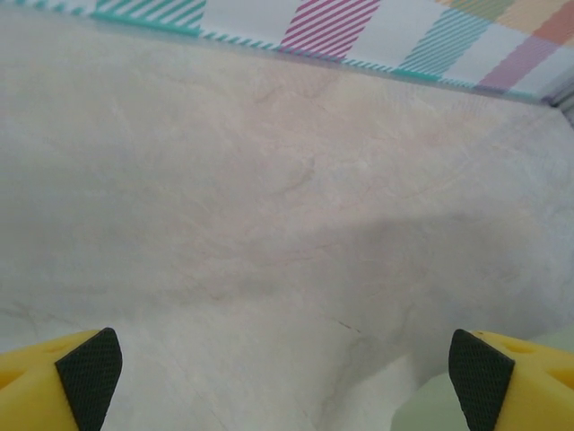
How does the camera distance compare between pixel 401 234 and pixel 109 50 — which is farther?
pixel 401 234

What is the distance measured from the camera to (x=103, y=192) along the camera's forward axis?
0.700 feet

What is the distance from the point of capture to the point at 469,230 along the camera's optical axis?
1.148 ft

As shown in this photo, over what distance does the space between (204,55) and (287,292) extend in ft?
0.71

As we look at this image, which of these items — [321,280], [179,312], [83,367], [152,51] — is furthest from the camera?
[152,51]

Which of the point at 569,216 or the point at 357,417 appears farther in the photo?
the point at 569,216

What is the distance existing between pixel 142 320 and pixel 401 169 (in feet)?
0.89

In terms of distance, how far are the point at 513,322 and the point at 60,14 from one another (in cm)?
45.4

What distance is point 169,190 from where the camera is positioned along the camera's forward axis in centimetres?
23.2

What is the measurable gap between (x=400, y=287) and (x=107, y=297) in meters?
0.21

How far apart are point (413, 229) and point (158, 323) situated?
0.744 ft

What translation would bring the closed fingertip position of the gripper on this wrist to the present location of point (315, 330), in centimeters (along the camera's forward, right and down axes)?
(13.8, 2.1, 4.0)

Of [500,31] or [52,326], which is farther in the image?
[500,31]

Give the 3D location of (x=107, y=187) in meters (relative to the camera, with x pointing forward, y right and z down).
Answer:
(0.216, -0.108, -0.018)

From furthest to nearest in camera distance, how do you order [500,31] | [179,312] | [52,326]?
[500,31]
[179,312]
[52,326]

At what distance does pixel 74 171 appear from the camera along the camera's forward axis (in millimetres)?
212

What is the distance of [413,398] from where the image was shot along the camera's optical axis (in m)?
0.24

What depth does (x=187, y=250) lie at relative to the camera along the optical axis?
219mm

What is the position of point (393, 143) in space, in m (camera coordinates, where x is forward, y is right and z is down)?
(0.362, 0.115, -0.075)

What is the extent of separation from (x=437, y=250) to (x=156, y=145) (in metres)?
0.25

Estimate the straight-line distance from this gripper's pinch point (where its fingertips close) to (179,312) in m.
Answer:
0.12

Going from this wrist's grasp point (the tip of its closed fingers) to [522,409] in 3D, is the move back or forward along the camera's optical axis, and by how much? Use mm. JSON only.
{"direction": "back", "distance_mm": 26}

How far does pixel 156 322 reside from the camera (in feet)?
0.63

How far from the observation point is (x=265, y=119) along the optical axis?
0.30 meters

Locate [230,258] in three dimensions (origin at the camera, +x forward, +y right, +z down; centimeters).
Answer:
(22.9, -3.3, 2.7)

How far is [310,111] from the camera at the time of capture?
0.33 metres

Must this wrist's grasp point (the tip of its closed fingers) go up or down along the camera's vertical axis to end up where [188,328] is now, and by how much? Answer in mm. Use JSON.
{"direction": "down", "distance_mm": 28}
